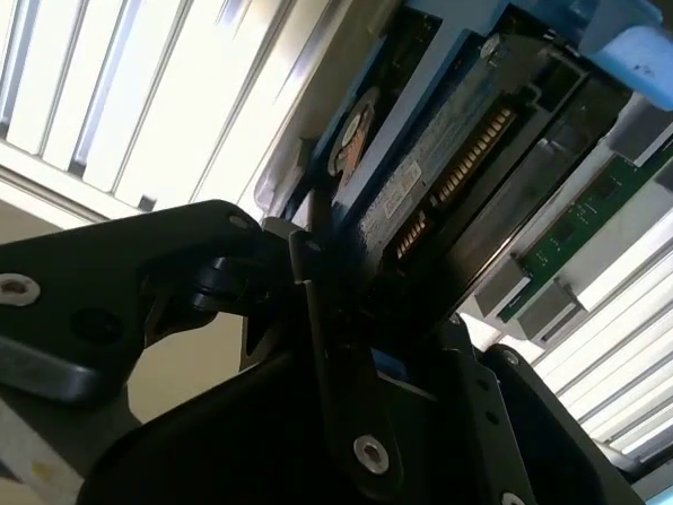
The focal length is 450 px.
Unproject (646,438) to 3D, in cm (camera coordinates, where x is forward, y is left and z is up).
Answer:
(36.1, -25.4, -15.3)

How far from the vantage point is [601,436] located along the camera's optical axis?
36.0 cm

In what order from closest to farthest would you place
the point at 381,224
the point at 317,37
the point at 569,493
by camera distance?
the point at 569,493 < the point at 381,224 < the point at 317,37

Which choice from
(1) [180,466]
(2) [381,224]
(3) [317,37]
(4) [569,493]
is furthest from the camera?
(3) [317,37]

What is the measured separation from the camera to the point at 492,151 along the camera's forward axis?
3.78 inches

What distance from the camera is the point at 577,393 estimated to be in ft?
1.095

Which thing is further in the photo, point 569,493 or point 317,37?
point 317,37

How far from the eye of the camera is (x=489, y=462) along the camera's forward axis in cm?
7.5

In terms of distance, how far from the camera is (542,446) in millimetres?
98

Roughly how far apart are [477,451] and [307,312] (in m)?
0.041

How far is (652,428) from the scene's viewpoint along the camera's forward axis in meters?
0.354

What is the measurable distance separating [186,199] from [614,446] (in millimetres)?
387

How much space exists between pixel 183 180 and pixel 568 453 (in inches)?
8.82

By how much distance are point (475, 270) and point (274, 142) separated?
0.162 meters

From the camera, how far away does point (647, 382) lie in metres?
0.327

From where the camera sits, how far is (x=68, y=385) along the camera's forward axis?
0.062 meters

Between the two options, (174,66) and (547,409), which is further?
(174,66)

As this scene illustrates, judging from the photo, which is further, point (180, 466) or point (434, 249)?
point (434, 249)

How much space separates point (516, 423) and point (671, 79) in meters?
0.077

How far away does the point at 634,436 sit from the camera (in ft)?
1.178

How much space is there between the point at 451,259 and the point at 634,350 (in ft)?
0.928

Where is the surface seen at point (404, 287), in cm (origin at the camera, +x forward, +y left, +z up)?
(11.0, -1.7, -0.9)

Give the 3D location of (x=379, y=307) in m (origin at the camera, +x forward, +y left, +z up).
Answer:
(0.113, -0.011, -0.014)
